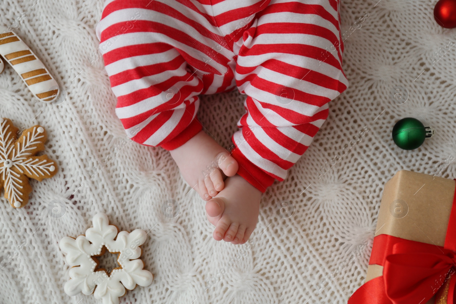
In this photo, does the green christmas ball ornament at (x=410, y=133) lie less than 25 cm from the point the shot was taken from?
no
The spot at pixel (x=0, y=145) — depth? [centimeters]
about 53.0 cm
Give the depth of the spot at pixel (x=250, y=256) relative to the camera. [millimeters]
about 546 mm
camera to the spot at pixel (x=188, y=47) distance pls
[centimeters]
about 51.9 cm
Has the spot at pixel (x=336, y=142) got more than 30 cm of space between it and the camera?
yes
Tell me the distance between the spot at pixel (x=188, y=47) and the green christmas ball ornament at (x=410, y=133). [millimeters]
about 279 mm
